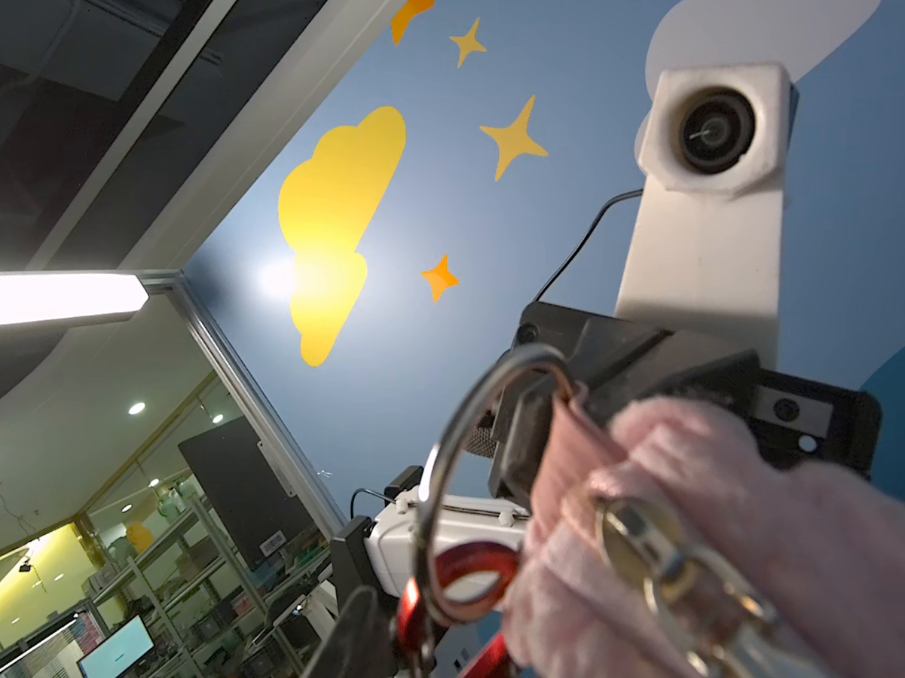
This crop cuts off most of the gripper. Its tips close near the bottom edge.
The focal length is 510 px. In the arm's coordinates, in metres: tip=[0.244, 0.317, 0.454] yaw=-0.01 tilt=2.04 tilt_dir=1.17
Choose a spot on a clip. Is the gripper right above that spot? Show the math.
Clip: at (471, 555)
Going straight down, the gripper lands at: (454, 616)
Offset right in the image ≈ 0.008 m
Offset up in the image ≈ 0.004 m
Image right, in the arm's axes = (cos(yaw), sin(yaw)) = (cos(-0.01), sin(-0.01)) = (1.000, -0.010)
Image up, in the arm's axes = (-sin(yaw), cos(yaw)) = (0.010, 1.000)
Move = offset right * image right + offset up * image up = 0.008 * (1.000, -0.010) + 0.004 * (0.010, 1.000) = (0.008, 0.004) m
New position = tip + move = (0.244, 0.317) + (0.008, 0.004) = (0.252, 0.321) m
Length of the move = sqrt(0.008^2 + 0.004^2) = 0.009 m
Lined up (within 0.02 m)? 0.009 < 0.02, so yes
